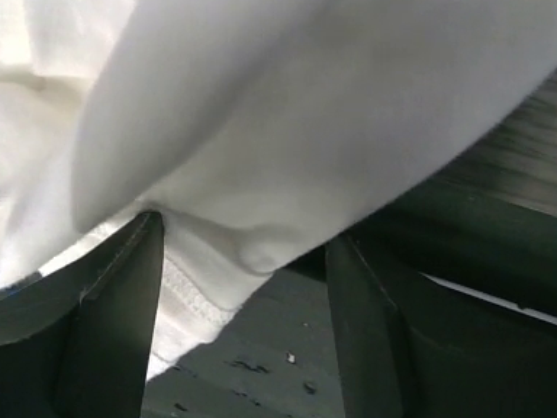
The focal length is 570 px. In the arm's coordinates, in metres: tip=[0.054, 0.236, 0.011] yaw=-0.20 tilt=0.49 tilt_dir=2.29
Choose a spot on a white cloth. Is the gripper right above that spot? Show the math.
White cloth: pixel (240, 25)
Going straight down, the gripper lands at: (242, 231)
Offset right in the image ≈ 0.010 m
Offset up in the image ≈ 0.063 m
Image right, in the arm's axes = (cos(yaw), sin(yaw)) = (cos(-0.20), sin(-0.20)) = (0.980, -0.199)
Image up, in the arm's axes = (-sin(yaw), cos(yaw)) = (0.199, 0.980)
Move = offset right · image right + offset up · image up = 0.010 · (0.980, -0.199) + 0.063 · (0.199, 0.980) = (0.022, 0.060) m
Target = tip + move = (0.054, 0.236) + (0.022, 0.060) = (0.076, 0.296) m
Length of the move = √(0.022² + 0.060²) = 0.064 m
Lined up (within 0.02 m)? 0.064 ≥ 0.02, so no
